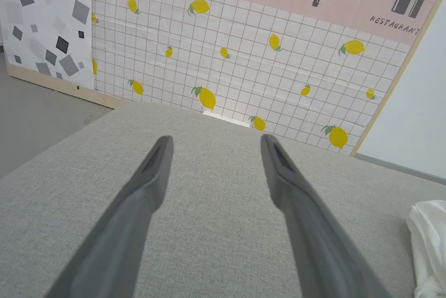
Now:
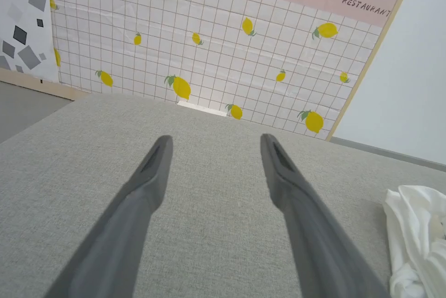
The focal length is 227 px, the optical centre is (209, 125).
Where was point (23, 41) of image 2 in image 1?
[64, 50]
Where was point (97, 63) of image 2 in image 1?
[131, 73]
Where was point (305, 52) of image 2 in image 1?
[331, 68]
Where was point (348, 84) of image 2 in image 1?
[375, 101]
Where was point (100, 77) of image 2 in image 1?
[132, 86]
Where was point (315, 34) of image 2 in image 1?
[342, 50]
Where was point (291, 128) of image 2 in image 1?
[314, 142]
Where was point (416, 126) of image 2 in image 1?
out of view
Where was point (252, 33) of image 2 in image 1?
[278, 48]
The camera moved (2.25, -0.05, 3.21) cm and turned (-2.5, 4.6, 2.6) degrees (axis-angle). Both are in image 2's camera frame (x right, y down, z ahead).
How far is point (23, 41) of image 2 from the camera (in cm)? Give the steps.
In image 1: (64, 50)
Lens distortion: too large to triangulate
Depth by eye ≈ 96.2 cm
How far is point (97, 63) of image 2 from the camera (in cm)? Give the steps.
In image 1: (131, 73)
Lens distortion: small
With the camera's turn undone = (131, 73) rotated by (2.5, -4.6, -2.6) degrees = (106, 65)
Disparity in x = 106 − 97 = 9 px, too small to triangulate
Depth by eye ≈ 96.4 cm
